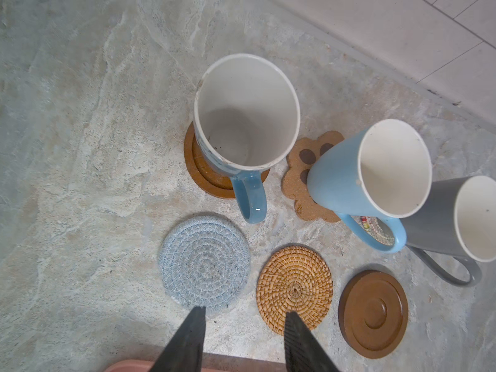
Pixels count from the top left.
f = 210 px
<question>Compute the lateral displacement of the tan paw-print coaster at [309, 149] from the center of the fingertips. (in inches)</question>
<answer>That's 3.6 in right.</answer>
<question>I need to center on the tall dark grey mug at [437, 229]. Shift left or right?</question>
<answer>It's right for the tall dark grey mug at [437, 229].</answer>
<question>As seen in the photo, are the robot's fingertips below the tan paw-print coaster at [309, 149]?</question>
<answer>Yes.</answer>
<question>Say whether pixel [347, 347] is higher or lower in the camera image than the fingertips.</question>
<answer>In the camera image, pixel [347, 347] appears lower than the fingertips.</answer>
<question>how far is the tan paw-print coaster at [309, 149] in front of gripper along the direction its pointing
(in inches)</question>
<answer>Approx. 8.7 in.</answer>
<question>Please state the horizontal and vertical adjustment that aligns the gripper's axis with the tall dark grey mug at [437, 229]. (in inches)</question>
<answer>The sideways and vertical offset from the gripper's axis to the tall dark grey mug at [437, 229] is 8.0 in right and 1.4 in down.</answer>
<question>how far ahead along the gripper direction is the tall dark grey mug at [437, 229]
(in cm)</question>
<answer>The tall dark grey mug at [437, 229] is 11.6 cm ahead.</answer>
